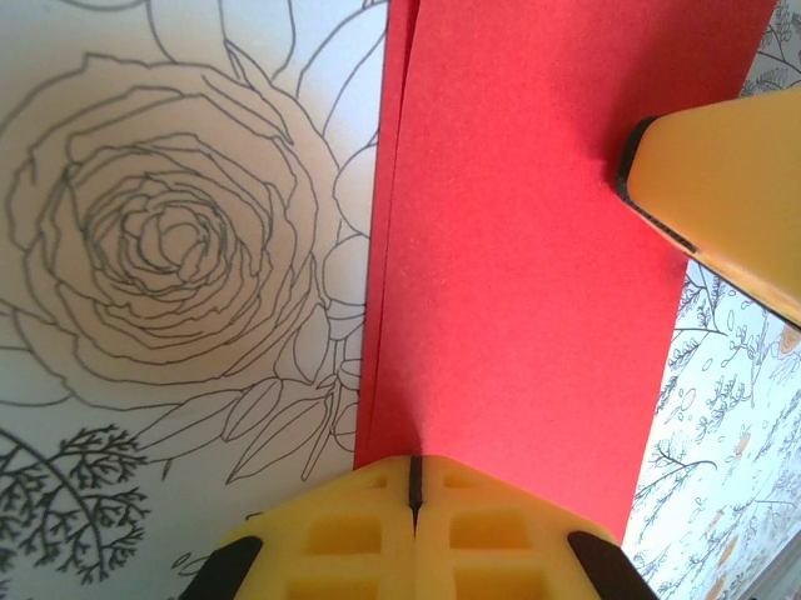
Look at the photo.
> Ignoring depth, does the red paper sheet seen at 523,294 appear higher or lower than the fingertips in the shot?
The red paper sheet seen at 523,294 is higher in the shot.
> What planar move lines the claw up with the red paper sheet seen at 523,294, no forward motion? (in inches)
0.8 in to the right and 1.3 in up in the gripper frame.
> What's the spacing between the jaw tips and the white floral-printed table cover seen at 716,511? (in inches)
9.0 in.
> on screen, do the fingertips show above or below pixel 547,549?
In the 2D image, the fingertips are above pixel 547,549.
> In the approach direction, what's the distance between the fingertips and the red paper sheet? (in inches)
Close to 0.6 in.
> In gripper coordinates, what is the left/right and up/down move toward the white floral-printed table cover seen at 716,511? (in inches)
Aligning the claw with the white floral-printed table cover seen at 716,511 in the gripper's frame takes 6.1 in to the right and 5.2 in down.
